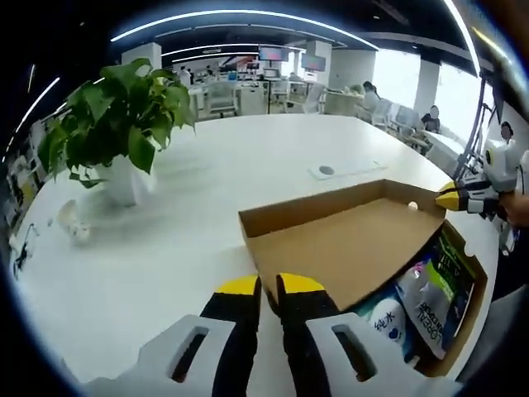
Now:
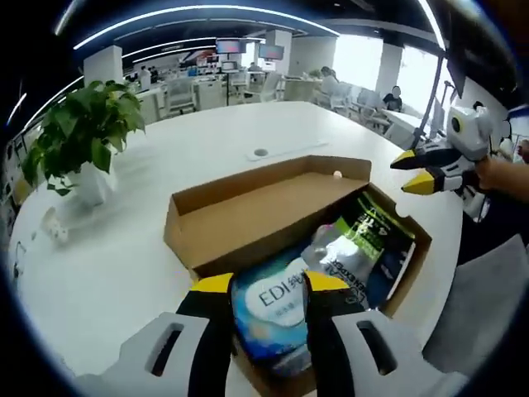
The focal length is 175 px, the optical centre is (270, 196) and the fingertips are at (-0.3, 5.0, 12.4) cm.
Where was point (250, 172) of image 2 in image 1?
[330, 194]
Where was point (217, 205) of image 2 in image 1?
[293, 231]
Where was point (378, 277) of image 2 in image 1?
[451, 317]
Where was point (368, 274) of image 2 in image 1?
[445, 315]
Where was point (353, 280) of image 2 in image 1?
[435, 322]
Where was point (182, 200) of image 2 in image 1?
[253, 220]
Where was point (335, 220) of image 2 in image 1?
[425, 262]
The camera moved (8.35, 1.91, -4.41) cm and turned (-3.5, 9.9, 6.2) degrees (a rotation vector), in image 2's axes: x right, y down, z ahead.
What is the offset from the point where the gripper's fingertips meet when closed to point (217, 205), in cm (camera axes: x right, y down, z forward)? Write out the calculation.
Match in image 1: (293, 231)
Lens distortion: small
With the camera's turn undone = (293, 231) rotated by (3.5, -9.9, -6.2) degrees = (266, 219)
Parallax in x = 266 − 217 = 49 px
Pixels from centre = 266 − 270 = -4 px
Depth = (focal length × move right − pixels from centre × move ahead) / parallax = (175 × 8.35 − (-4) × (-4.41)) / 49 = (1461.25 − 17.64) / 49 = 1443.61 / 49 = 29.5 cm
Right of the camera ≈ -9.2 cm
Down from the camera ≈ 1.5 cm
Offset = (right, down, depth) − fingertips = (-9.2, 1.5, 29.5) − (-0.3, 5.0, 12.4) = (-8.9, -3.5, 17.1) cm
Is that point where the fingertips would close? no
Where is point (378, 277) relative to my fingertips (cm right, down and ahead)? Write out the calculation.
Match in image 1: (451, 317)
Lens distortion: too large to triangulate
Depth ≈ 16.2 cm
Right of the camera ≈ 12.9 cm
Down from the camera ≈ 9.6 cm
Offset = (right, down, depth) − fingertips = (12.9, 9.6, 16.2) − (-0.3, 5.0, 12.4) = (13.2, 4.6, 3.8) cm
Is that point where the fingertips would close? no
